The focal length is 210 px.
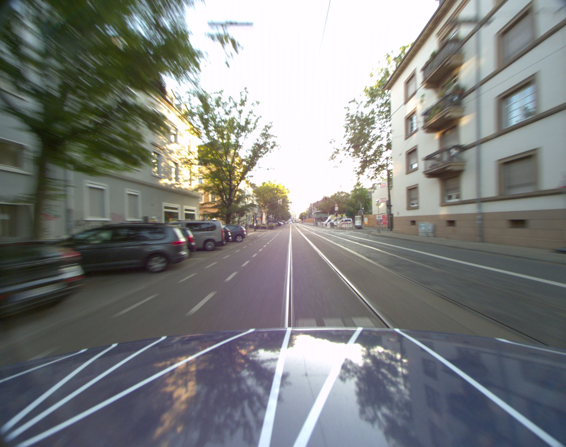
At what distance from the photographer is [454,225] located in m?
13.5

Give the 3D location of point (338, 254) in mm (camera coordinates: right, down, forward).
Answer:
(2737, 1514, 10152)

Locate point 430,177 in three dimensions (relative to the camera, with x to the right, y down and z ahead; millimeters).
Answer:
(10244, -3189, 14142)

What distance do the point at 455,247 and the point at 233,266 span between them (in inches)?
452

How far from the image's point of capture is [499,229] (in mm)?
10113

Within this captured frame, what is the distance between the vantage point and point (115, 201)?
1304 centimetres

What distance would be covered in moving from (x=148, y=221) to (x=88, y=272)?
10033 mm

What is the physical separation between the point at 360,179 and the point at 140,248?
25.8 m

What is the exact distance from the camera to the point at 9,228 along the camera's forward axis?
855 cm

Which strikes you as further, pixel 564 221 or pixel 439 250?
pixel 439 250

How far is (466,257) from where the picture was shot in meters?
8.34

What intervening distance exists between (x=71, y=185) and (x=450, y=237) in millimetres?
21649

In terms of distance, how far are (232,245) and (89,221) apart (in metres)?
8.12

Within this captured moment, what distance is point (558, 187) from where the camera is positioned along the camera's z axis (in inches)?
306

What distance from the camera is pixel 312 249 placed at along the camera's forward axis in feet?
39.5

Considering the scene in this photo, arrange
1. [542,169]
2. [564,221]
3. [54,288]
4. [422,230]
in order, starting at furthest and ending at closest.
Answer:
[422,230] > [542,169] > [564,221] > [54,288]

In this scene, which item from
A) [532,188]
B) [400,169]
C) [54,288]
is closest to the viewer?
[54,288]

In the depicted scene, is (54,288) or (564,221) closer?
(54,288)

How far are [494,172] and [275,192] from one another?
144 ft

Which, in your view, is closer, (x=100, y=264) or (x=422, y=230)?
(x=100, y=264)

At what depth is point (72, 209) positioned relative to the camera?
10.6m

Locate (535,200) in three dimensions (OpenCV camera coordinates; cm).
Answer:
(1080, -98, 854)

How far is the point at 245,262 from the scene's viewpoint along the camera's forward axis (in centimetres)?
913
